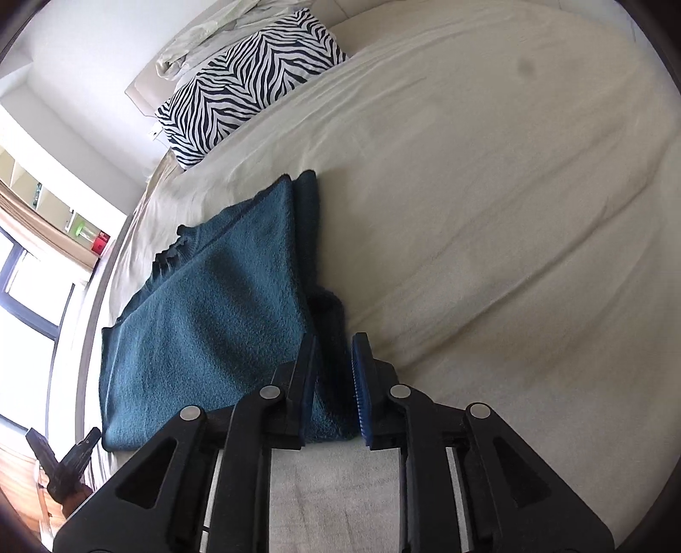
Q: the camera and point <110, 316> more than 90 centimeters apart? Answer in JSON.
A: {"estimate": false}
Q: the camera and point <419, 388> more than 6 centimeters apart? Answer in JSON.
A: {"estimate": true}
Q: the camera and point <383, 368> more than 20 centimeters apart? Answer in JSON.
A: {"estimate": false}
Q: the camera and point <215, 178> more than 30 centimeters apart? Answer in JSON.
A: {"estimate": true}
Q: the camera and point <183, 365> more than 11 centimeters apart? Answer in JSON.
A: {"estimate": true}
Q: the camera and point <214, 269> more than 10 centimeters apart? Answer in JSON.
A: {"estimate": true}
